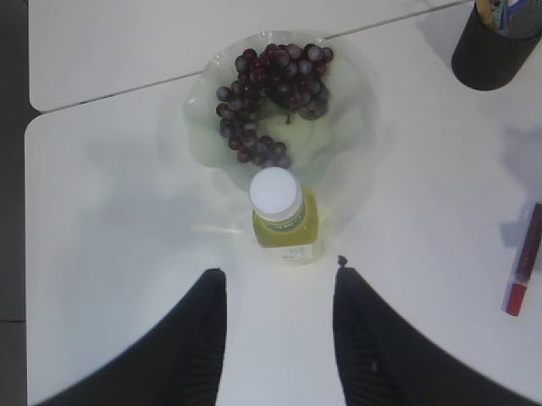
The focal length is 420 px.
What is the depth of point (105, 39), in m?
0.650
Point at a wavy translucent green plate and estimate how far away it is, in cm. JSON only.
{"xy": [315, 143], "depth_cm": 54.3}
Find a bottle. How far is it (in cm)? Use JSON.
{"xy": [284, 215], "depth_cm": 32.0}
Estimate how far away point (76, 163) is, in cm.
58.9
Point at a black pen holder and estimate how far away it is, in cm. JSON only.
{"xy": [488, 58], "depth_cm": 47.8}
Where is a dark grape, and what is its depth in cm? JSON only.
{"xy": [315, 54], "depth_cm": 50.0}
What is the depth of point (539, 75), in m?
0.527
